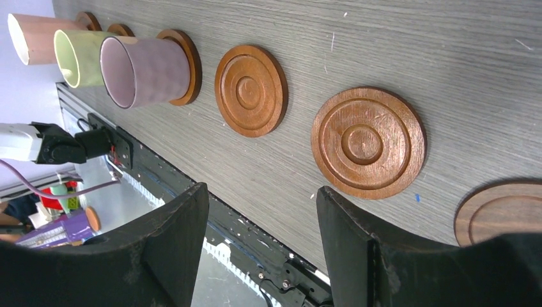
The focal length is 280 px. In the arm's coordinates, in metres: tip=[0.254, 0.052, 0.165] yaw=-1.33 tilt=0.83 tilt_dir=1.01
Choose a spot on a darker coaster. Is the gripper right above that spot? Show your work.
Darker coaster: pixel (367, 139)
Going straight down, the gripper lands at: (359, 136)
Offset right in the image ≈ 0.008 m
Offset up in the image ≈ -0.001 m
Image right, in the arm's axes = (cos(yaw), sin(yaw)) = (cos(-1.33), sin(-1.33)) = (0.238, -0.971)
Image up, in the arm's axes = (-sin(yaw), cos(yaw)) = (0.971, 0.238)
Move = offset right × image right + offset up × image up = 0.008 × (0.238, -0.971) + (-0.001) × (0.971, 0.238) = (0.001, -0.008) m
Target = tip + move = (0.254, 0.052) + (0.001, -0.008) = (0.255, 0.044) m
Length of the move = √(0.001² + (-0.008)²) = 0.008 m
Lined up (within 0.02 m)? 0.008 < 0.02, so yes
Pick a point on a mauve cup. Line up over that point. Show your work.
Mauve cup: pixel (146, 68)
Going straight down, the gripper lands at: (359, 136)
Offset right in the image ≈ -0.242 m
Offset up in the image ≈ 0.063 m
Image right, in the arm's axes = (cos(yaw), sin(yaw)) = (cos(-1.33), sin(-1.33)) = (0.238, -0.971)
Image up, in the arm's axes = (-sin(yaw), cos(yaw)) = (0.971, 0.238)
Move = offset right × image right + offset up × image up = -0.242 × (0.238, -0.971) + 0.063 × (0.971, 0.238) = (0.004, 0.250) m
Target = tip + move = (0.254, 0.052) + (0.004, 0.250) = (0.258, 0.302) m
Length of the move = √(0.004² + 0.250²) = 0.250 m
Lined up before the move (within 0.02 m)? 0.250 ≥ 0.02, so no
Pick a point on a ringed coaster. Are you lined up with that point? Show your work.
Ringed coaster: pixel (501, 210)
Going straight down, the gripper lands at: (359, 136)
Offset right in the image ≈ 0.115 m
Offset up in the image ≈ -0.042 m
Image right, in the arm's axes = (cos(yaw), sin(yaw)) = (cos(-1.33), sin(-1.33)) = (0.238, -0.971)
Image up, in the arm's axes = (-sin(yaw), cos(yaw)) = (0.971, 0.238)
Move = offset right × image right + offset up × image up = 0.115 × (0.238, -0.971) + (-0.042) × (0.971, 0.238) = (-0.013, -0.122) m
Target = tip + move = (0.254, 0.052) + (-0.013, -0.122) = (0.241, -0.070) m
Length of the move = √((-0.013)² + (-0.122)²) = 0.123 m
Lined up (within 0.02 m)? 0.123 ≥ 0.02, so no
